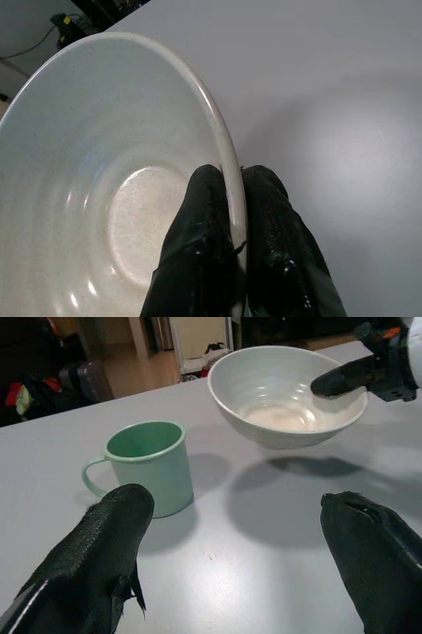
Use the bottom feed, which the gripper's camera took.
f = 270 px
Which is at a greater distance from the camera, the bowl at column 287, row 392 or the point at column 390, row 540?
a: the point at column 390, row 540
b: the bowl at column 287, row 392
=> b
From where the camera stands, is the mug at column 146, row 463 or the point at column 263, row 490 closer?
a: the point at column 263, row 490
b: the mug at column 146, row 463
=> b
Need depth of the point at column 219, row 590 from the camera.
a: 78.9 centimeters
b: 52.2 centimeters
c: 34.6 centimeters
d: 22.9 centimeters
=> d
